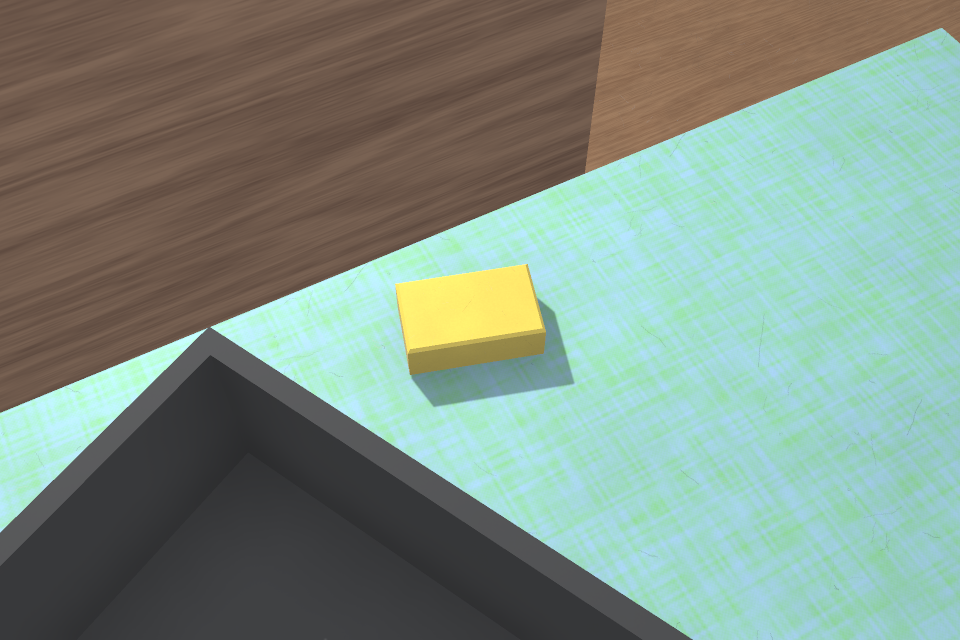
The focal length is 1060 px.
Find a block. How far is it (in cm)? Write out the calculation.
Pixel: (470, 319)
Edges: (402, 329), (538, 307)
Size in the image = √((538 − 402)² + (329 − 307)²) = 138 px
Actual size ≈ 5.7 cm
Depth = focal length × actual size / size in the image = 1060 × 5.7 / 138 = 43.8 cm
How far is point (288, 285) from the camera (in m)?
0.977
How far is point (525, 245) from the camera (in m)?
0.478
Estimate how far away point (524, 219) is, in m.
0.486
